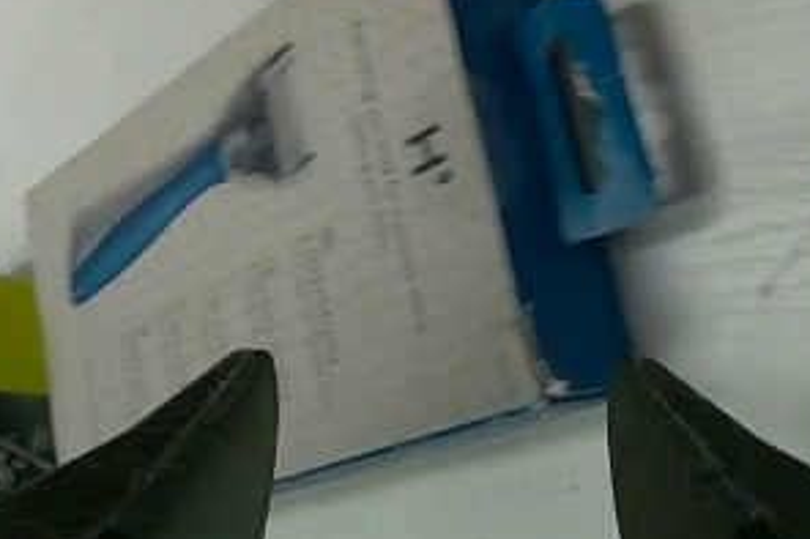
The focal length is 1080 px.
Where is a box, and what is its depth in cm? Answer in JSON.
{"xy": [335, 198], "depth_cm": 24.0}
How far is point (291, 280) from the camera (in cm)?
24.9
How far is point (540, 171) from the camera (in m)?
0.22
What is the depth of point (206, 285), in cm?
27.3
